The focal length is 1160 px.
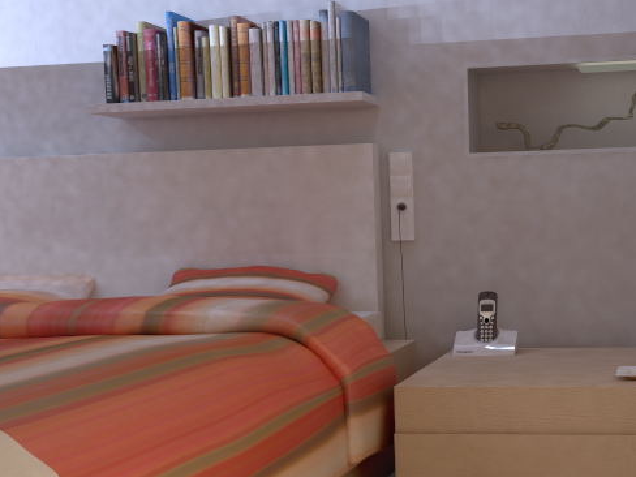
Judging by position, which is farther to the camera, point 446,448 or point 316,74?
point 316,74

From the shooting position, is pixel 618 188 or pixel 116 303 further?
pixel 618 188

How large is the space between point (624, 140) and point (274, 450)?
7.08 ft

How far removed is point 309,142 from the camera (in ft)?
12.9

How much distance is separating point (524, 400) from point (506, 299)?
0.97m

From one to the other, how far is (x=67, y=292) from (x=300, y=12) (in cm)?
121

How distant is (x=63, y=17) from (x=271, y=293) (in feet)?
4.36

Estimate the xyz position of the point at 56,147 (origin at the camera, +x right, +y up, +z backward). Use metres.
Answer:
(-0.90, 0.31, -4.19)

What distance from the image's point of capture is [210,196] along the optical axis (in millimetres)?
3920

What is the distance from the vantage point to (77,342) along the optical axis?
2.61 meters

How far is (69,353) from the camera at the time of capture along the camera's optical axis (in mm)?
2383

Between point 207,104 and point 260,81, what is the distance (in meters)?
0.18

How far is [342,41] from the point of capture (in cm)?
367

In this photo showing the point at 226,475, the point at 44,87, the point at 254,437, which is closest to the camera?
the point at 226,475

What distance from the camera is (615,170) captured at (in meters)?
3.62

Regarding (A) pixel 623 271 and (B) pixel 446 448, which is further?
(A) pixel 623 271

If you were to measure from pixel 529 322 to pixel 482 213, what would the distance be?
39 cm

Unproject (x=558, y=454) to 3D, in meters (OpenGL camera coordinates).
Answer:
(0.59, -0.53, -2.76)

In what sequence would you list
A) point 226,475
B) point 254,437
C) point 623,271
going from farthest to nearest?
1. point 623,271
2. point 254,437
3. point 226,475

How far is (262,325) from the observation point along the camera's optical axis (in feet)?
9.20

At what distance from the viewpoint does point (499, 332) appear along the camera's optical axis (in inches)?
139

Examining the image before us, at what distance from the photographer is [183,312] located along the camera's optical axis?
9.45ft

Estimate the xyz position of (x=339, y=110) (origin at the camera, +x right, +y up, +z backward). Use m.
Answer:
(0.07, 0.42, -3.89)
